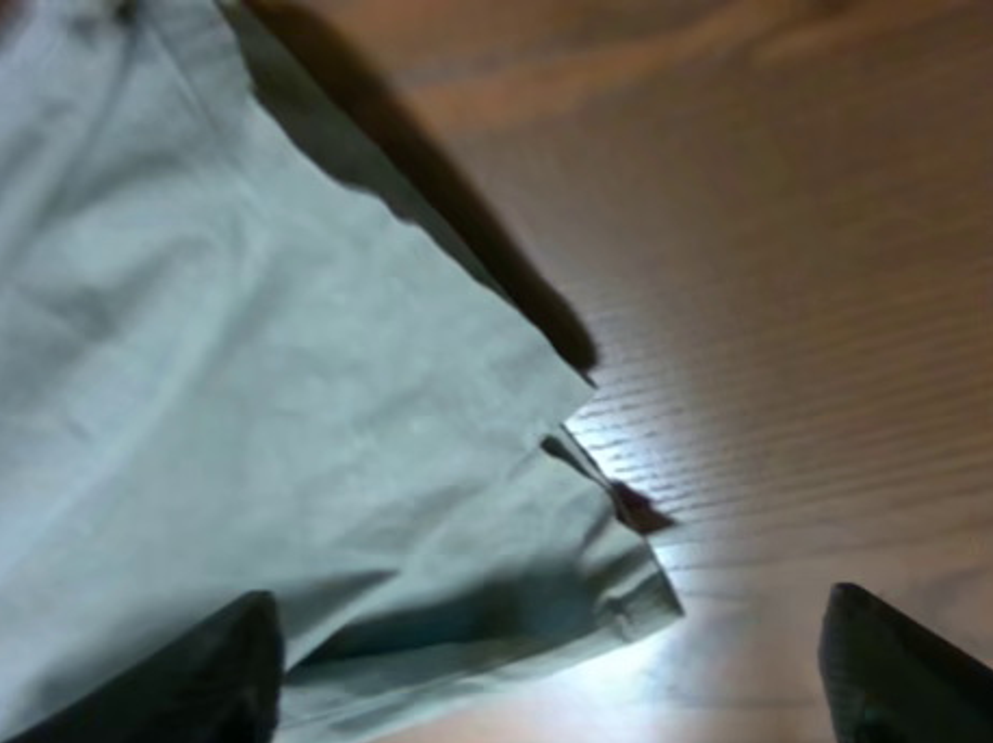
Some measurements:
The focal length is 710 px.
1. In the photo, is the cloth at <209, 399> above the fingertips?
Yes.
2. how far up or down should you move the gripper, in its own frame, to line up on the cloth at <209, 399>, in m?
The gripper should go 0.032 m down.
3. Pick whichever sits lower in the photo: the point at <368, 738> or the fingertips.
In the photo, the point at <368, 738> appears lower than the fingertips.
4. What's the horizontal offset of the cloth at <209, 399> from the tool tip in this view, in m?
0.115 m left, approximately.
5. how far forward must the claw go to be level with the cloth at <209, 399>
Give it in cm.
About 14.2 cm.
